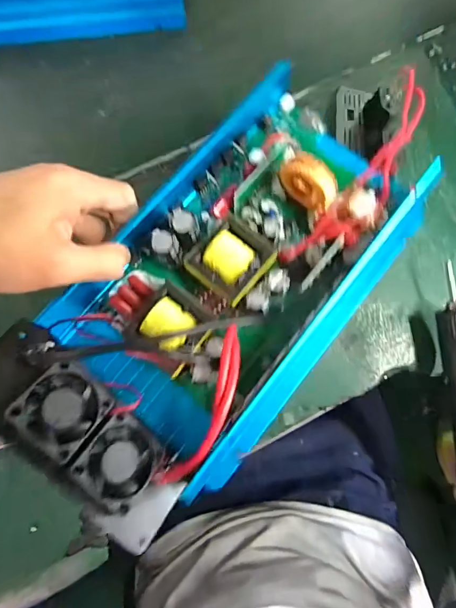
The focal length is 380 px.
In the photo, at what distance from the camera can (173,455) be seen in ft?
0.812

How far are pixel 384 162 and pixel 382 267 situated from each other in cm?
8.0

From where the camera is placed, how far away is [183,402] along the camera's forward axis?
0.870 ft

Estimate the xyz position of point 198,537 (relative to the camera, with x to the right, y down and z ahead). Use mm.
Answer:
(-33, 264, 462)

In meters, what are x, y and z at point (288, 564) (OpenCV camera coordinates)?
(0.062, 0.260, 0.407)

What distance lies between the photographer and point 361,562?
42.9cm

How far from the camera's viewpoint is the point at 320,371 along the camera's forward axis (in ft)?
1.185

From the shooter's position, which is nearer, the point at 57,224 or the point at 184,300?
the point at 57,224

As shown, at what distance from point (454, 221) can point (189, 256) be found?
0.280m

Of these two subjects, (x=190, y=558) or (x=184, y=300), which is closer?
(x=184, y=300)

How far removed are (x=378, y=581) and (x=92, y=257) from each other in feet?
1.453

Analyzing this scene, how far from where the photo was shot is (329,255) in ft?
0.811

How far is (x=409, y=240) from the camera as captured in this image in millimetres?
362

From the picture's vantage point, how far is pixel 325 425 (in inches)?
20.65

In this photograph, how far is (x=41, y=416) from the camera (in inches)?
7.92

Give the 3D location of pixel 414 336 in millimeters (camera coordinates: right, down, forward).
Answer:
(178, 28, 364)

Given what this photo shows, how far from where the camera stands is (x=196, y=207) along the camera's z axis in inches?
11.25

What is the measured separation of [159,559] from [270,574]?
5.70 inches

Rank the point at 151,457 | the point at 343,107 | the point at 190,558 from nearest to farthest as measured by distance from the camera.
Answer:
the point at 151,457 → the point at 343,107 → the point at 190,558

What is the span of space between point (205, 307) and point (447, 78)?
1.177ft

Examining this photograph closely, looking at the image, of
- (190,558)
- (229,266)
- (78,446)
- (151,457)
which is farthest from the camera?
(190,558)

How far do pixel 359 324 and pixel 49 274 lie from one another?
274 mm
